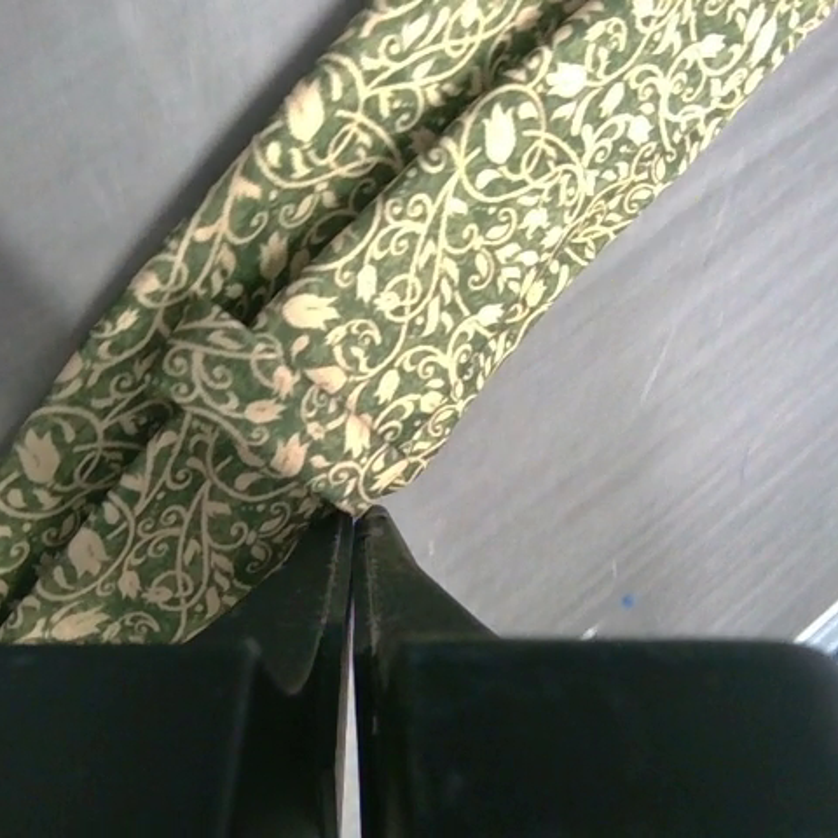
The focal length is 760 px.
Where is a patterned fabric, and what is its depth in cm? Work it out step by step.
Pixel: (489, 126)
Endpoints: (216, 185), (465, 407)
Apparent size = sqrt((465 - 216)^2 + (407 - 185)^2) = 334 px
True size: about 5.2 cm
Depth = focal length * true size / apparent size = 760 * 5.2 / 334 = 11.8 cm
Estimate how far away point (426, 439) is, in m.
0.122
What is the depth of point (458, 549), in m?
0.180
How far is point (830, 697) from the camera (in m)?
0.033
